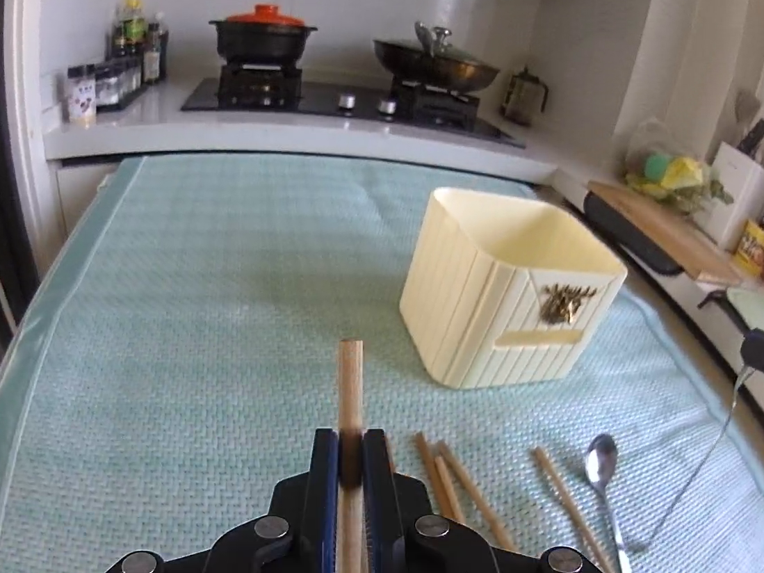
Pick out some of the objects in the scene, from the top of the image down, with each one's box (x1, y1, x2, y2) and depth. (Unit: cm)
1. black pot: [210, 20, 316, 66]; 74.3 cm
2. black wok: [374, 25, 498, 93]; 78.5 cm
3. spice jar: [95, 60, 123, 109]; 62.6 cm
4. spice jar: [65, 64, 97, 124]; 57.1 cm
5. black gas stove: [181, 65, 523, 147]; 79.6 cm
6. glass kettle: [501, 67, 549, 127]; 109.8 cm
7. wooden cutting board: [588, 181, 745, 285]; 53.8 cm
8. cream plastic container: [400, 188, 626, 388]; 28.0 cm

